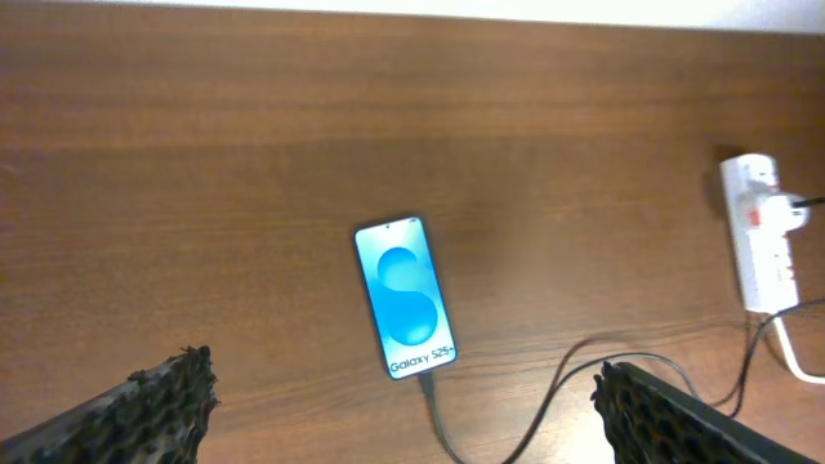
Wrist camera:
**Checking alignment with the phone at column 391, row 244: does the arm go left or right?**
left

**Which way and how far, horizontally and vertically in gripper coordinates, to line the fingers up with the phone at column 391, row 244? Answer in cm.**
left by 2.3 cm, then down by 13.1 cm

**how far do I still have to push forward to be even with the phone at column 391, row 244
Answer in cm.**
~31.6 cm

